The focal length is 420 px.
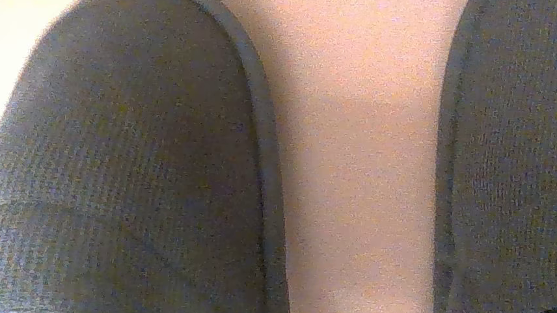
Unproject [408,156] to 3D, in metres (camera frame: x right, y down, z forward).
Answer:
(0.043, 0.000, 0.138)

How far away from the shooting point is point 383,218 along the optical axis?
13.6cm

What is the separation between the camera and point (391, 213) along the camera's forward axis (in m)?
0.136

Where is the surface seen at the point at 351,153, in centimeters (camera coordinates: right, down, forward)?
(2.5, -0.1, 14.4)

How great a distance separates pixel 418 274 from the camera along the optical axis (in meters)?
0.130

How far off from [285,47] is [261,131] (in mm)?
34

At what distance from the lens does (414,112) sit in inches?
5.52

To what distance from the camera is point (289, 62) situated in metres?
0.156

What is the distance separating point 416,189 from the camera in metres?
0.135

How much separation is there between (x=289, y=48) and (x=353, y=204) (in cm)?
6.2

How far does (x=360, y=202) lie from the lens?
0.458 ft

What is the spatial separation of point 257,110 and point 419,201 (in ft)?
0.209

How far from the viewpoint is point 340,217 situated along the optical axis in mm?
140
